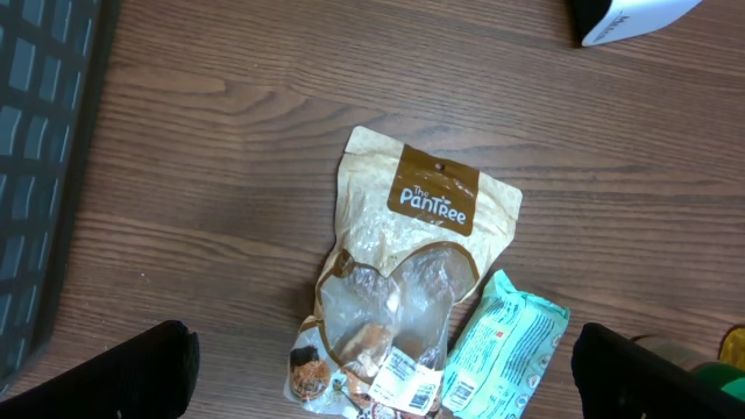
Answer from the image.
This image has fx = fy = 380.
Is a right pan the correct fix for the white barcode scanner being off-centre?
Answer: yes
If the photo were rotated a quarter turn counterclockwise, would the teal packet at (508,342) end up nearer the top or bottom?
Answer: top
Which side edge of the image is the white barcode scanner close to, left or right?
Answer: right
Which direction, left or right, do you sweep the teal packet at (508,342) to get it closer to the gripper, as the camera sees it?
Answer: left
